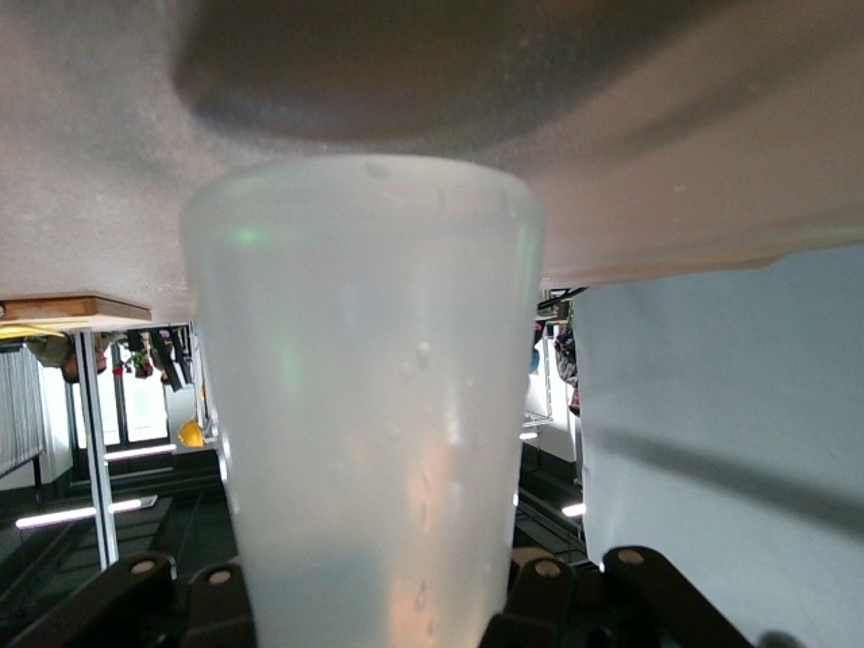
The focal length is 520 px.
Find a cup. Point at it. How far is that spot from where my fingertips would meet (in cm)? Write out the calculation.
Where the fingertips would meet: at (400, 516), depth ≈ 16.4 cm
Cup: at (365, 284), depth ≈ 7.9 cm
Forward = object depth − fingertip depth = 7.9 − 16.4 = -8.5 cm
Right of the fingertips ≈ 0.0 cm
Down from the fingertips ≈ -6.6 cm
Straight-line distance = √(forward² + right² + down²) = √((-8.5)² + 0.0² + (-6.6)²) = 10.8 cm
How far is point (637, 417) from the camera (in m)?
1.871
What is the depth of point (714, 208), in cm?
24.4
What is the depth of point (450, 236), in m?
0.083
